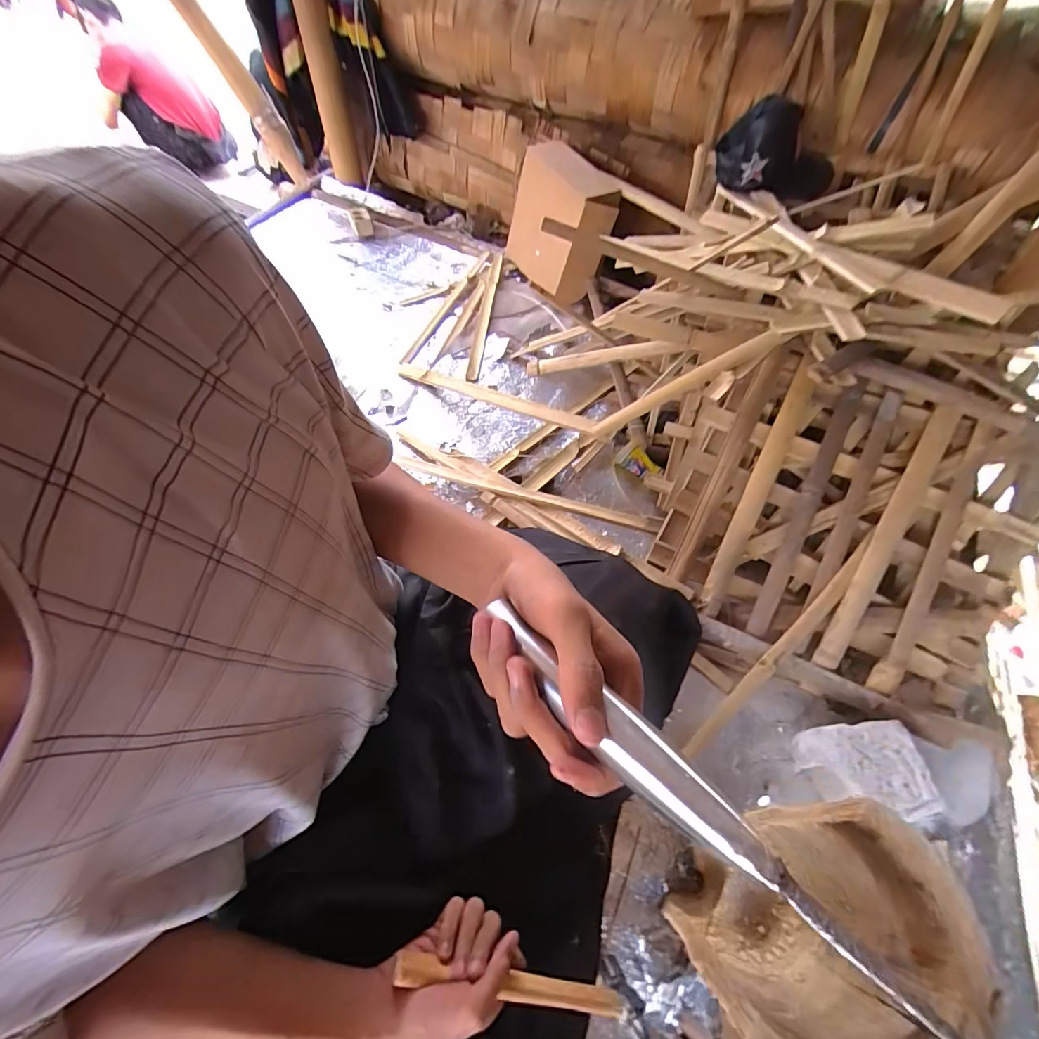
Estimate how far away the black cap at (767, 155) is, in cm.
91.7
